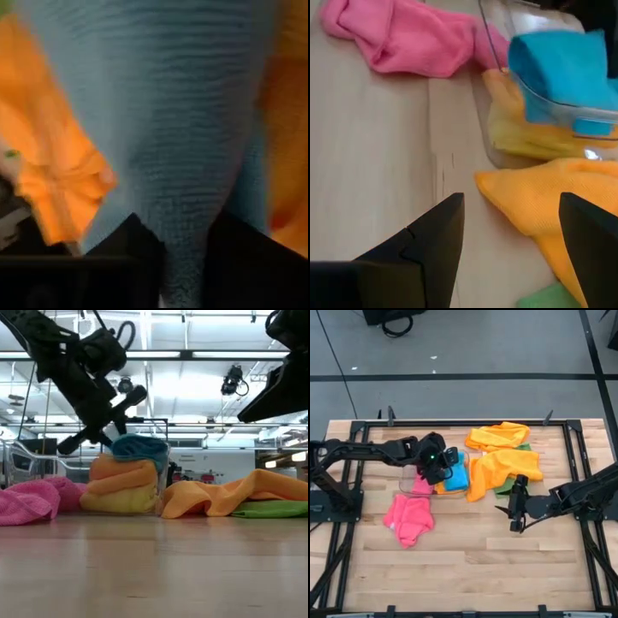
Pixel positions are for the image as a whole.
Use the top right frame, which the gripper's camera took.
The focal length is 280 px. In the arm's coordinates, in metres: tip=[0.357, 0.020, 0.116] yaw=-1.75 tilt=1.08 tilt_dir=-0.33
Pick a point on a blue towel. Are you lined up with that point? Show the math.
Blue towel: at (578, 73)
Spot straight below the gripper: (455, 290)
Gap right in the image ≈ 0.074 m
Gap up in the image ≈ 0.153 m
Image right, in the arm's axes = (cos(yaw), sin(yaw)) = (cos(-1.75), sin(-1.75)) = (-0.178, -0.984)
Image up, in the arm's axes = (-sin(yaw), cos(yaw)) = (0.984, -0.178)
Move = gap right × image right + gap up × image up = 0.074 × (-0.178, -0.984) + 0.153 × (0.984, -0.178) = (0.137, -0.100) m
Goal = tip + move = (0.357, 0.020) + (0.137, -0.100) = (0.494, -0.080) m
Distance to move = √(0.137² + (-0.100)²) = 0.170 m
Lined up (within 0.02 m)? 0.170 ≥ 0.02, so no
